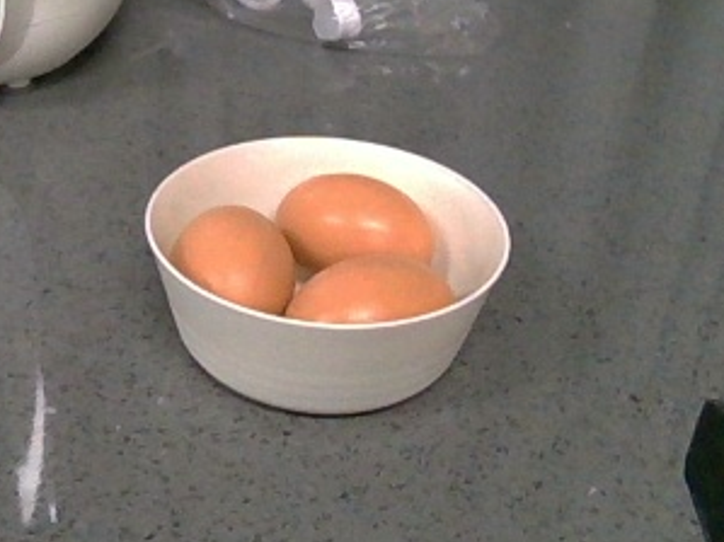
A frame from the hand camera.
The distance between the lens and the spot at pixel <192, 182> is 337 mm.
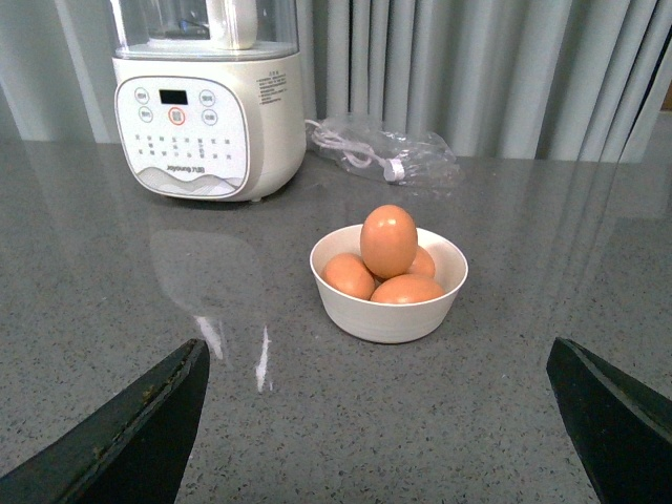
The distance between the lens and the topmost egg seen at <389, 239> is 295 mm.
